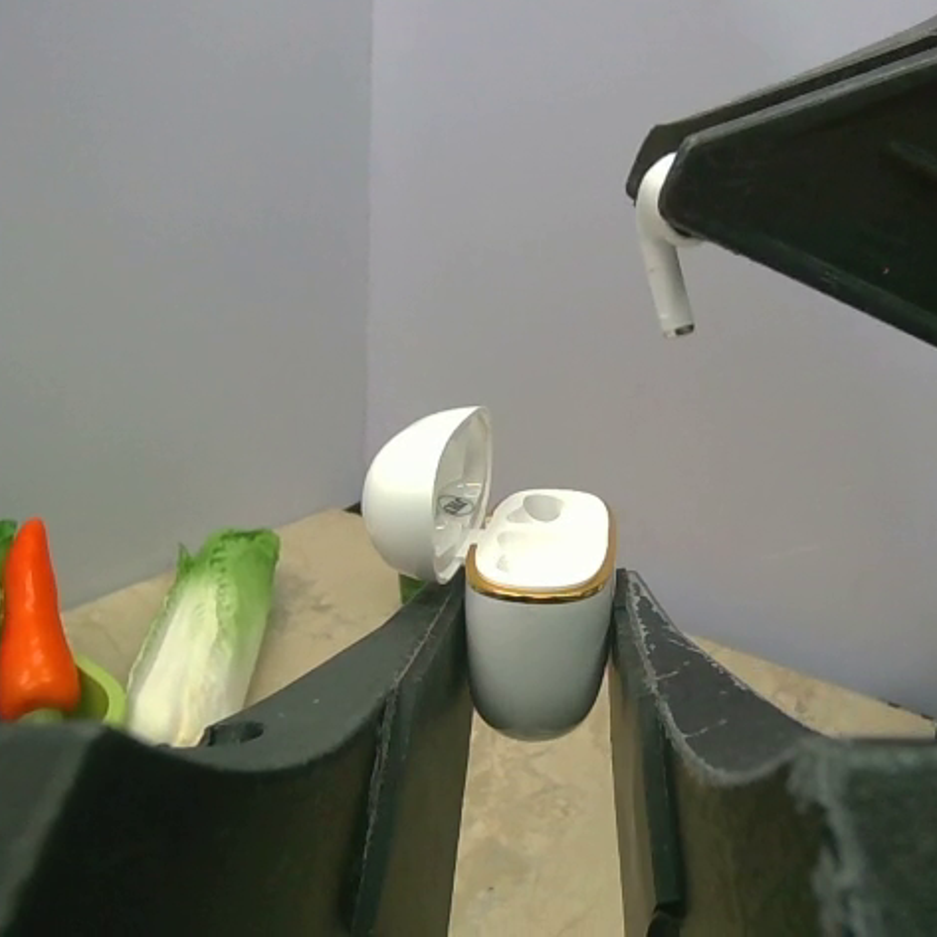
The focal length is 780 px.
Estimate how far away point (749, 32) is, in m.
0.647
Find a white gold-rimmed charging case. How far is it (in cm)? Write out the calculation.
Location: (539, 561)
Edge pixels: (424, 419), (596, 694)
Size in pixels = √((596 − 424)² + (694 − 419)²) = 324 px
Real size ≈ 5.0 cm
Distance from the camera = focal length × real size ÷ size in pixels = 780 × 5.0 ÷ 324 = 12.0 cm
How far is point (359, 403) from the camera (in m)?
0.947
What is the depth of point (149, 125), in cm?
63.8
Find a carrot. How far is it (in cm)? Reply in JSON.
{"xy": [38, 674], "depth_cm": 45.0}
